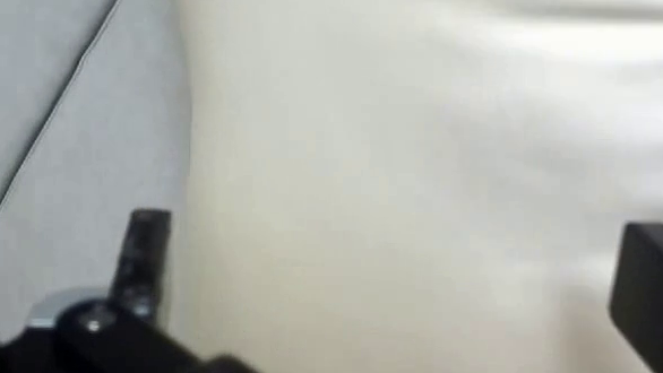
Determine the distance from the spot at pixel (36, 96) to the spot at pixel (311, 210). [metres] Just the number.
0.356
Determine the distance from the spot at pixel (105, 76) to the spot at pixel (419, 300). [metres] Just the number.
0.335
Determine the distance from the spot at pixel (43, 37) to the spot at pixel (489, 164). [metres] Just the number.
0.412
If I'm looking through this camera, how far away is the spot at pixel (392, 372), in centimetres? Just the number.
24.4
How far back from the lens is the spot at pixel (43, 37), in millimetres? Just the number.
541
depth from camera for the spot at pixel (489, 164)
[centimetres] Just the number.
21.5
